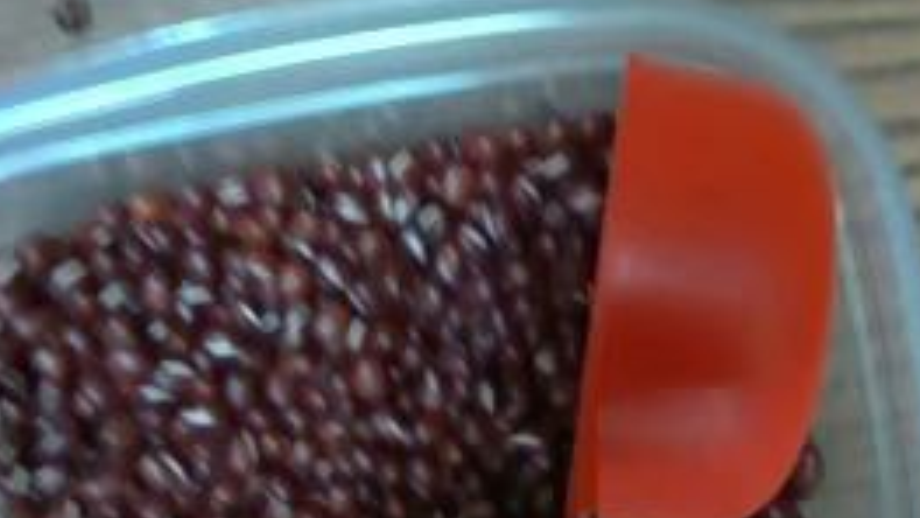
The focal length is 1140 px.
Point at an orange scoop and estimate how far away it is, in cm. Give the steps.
Position in the image: (711, 299)
Edges: (592, 325), (825, 356)
Size in the image = √((825 − 592)² + (356 − 325)²) = 235 px
True size ≈ 2.7 cm
Depth = focal length × true size ÷ size in the image = 1140 × 2.7 ÷ 235 = 13.1 cm
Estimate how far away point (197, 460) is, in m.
0.18
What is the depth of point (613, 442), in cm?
12.5
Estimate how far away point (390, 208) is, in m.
0.19
